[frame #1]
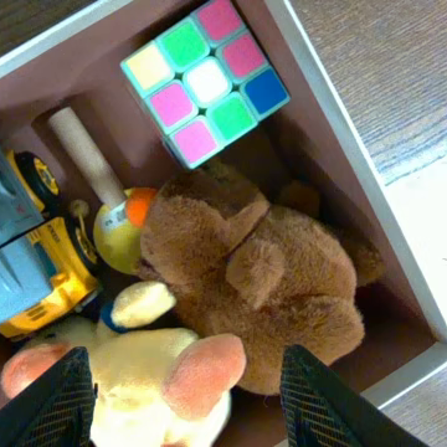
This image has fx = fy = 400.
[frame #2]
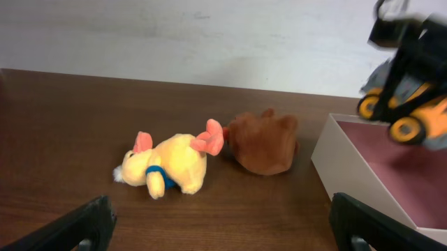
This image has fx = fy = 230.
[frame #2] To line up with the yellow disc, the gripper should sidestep right.
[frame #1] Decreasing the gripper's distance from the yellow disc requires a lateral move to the left.
